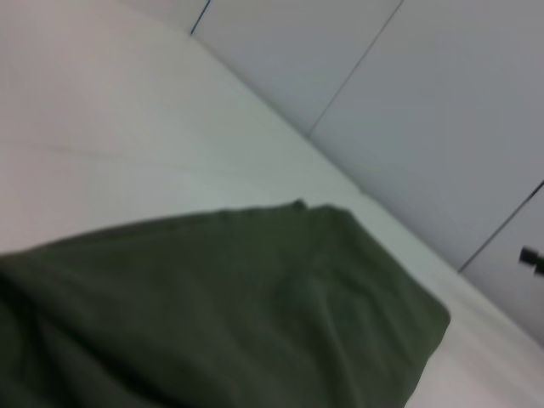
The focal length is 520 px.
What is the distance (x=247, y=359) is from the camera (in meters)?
0.331

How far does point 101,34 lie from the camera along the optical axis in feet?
2.602

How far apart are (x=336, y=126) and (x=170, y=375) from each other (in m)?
0.821

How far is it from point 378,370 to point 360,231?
0.205m

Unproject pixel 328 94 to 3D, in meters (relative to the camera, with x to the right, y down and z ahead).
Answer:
(0.124, -0.225, 1.035)

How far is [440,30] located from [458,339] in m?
0.564

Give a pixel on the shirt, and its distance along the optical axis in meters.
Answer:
(221, 314), 0.360 meters

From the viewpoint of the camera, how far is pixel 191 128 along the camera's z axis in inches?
26.63

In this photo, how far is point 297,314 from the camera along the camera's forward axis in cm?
41.5

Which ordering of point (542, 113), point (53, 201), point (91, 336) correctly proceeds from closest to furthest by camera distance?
point (91, 336)
point (53, 201)
point (542, 113)

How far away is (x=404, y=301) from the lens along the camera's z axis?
524 mm

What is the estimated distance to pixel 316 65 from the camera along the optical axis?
41.33 inches

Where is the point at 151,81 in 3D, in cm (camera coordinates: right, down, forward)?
(-16.4, -18.2, 74.7)

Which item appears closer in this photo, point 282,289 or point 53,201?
point 53,201

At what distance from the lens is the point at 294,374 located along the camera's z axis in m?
0.346

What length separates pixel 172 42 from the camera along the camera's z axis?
103.9 centimetres

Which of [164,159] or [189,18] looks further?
[189,18]

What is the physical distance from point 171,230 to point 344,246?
0.219 meters
